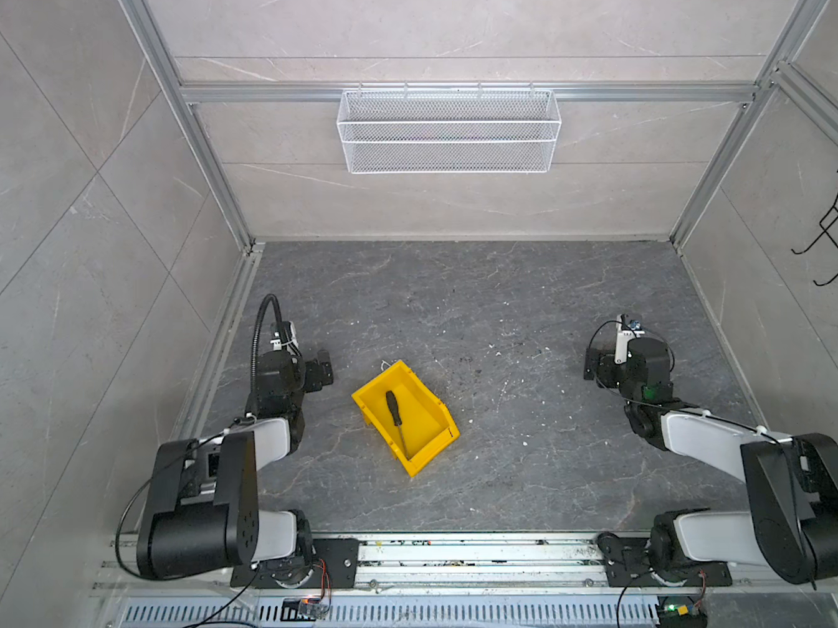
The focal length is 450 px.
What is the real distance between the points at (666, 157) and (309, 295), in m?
0.922
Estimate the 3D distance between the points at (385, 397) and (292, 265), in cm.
45.8
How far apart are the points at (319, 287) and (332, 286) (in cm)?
3.1
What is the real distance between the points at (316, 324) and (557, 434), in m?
0.582
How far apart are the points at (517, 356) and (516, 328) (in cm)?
7.1
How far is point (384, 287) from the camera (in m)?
1.133
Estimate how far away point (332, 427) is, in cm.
90.3
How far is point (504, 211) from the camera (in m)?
1.214
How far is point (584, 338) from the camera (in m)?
1.038
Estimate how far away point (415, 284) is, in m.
1.138
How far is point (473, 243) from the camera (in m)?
1.236
